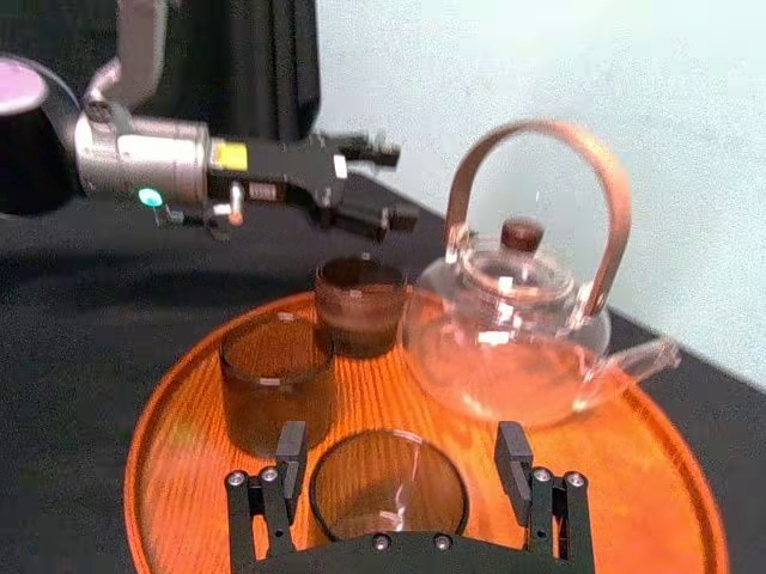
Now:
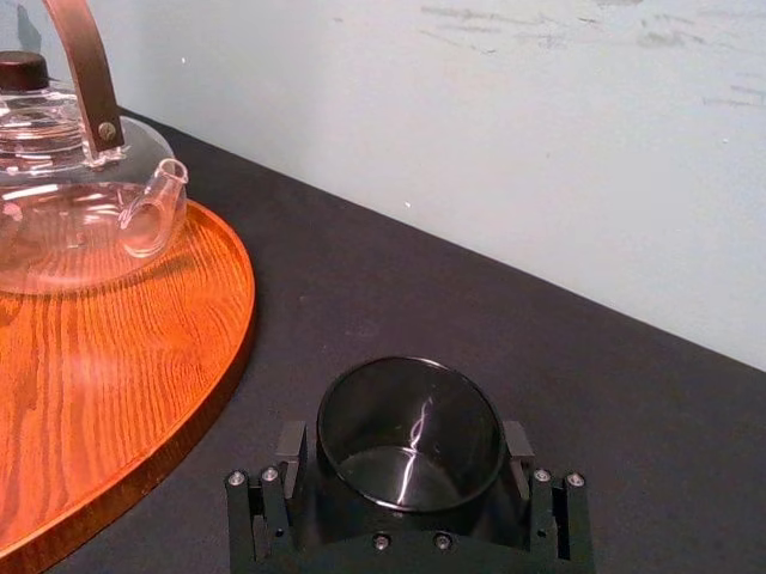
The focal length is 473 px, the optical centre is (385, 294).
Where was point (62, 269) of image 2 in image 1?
[518, 408]
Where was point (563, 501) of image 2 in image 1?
on the gripper
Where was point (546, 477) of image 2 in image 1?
on the gripper
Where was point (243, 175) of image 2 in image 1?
hidden
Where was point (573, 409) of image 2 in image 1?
out of view
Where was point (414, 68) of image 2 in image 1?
out of view
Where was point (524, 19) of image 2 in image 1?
out of view
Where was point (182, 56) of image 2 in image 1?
[539, 196]
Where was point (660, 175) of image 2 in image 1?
out of view
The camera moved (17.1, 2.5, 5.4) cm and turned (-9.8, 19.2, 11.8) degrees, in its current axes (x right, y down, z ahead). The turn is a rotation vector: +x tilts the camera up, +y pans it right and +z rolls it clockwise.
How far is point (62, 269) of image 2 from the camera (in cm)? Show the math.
In image 1: (518, 408)
Lens distortion: small
Corrected for the turn = (518, 408) rotated by (9.8, -19.2, -11.8) degrees = (367, 310)
Parallax in x = 367 - 62 = 305 px
Pixels from centre = 367 - 385 = -18 px
Depth = (focal length · move right - pixels from centre · move ahead) / parallax = (473 · 17.1 - (-18) · 5.4) / 305 = (8088.3 - (-97.2)) / 305 = 8185.5 / 305 = 26.8 cm
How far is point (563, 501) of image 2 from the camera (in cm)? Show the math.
In image 1: it moves with the camera, so can't triangulate
Estimated depth ≈ 14.6 cm
